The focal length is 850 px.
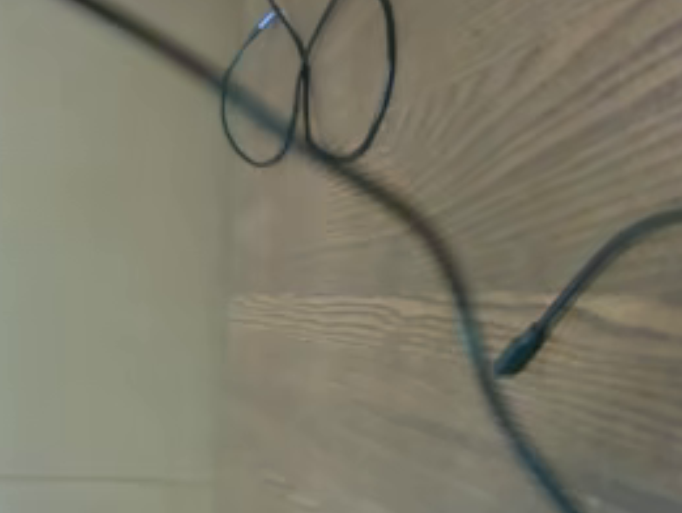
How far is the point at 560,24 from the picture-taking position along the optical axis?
0.400 meters

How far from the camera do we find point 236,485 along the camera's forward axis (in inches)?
35.54

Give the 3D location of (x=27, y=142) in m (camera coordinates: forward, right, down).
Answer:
(0.962, -0.367, -0.133)

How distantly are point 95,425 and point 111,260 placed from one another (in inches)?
7.56

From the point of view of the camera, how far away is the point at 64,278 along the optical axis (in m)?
0.965

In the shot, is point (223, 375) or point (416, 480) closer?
point (416, 480)

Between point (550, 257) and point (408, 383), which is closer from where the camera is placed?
point (550, 257)

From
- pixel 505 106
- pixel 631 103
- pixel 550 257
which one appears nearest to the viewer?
pixel 631 103

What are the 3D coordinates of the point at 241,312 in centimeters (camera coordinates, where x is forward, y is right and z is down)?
(93.2, -11.1, 6.2)

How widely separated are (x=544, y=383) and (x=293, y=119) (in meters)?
0.462

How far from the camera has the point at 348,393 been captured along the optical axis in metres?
0.617

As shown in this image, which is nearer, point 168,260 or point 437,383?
point 437,383

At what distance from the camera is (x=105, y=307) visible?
38.57 inches

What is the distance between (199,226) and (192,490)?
12.38 inches

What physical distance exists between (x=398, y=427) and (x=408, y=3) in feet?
0.904

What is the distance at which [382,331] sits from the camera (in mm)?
568

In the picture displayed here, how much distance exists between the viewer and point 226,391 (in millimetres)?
974

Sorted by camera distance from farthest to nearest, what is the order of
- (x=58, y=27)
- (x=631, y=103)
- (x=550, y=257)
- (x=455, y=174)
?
(x=58, y=27) → (x=455, y=174) → (x=550, y=257) → (x=631, y=103)

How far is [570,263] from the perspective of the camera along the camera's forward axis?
380 millimetres

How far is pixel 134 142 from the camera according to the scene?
1.005 metres

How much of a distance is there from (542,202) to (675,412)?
12.2 centimetres

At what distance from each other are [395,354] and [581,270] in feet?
0.644

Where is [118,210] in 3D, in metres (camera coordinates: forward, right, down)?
(0.992, -0.265, -0.055)
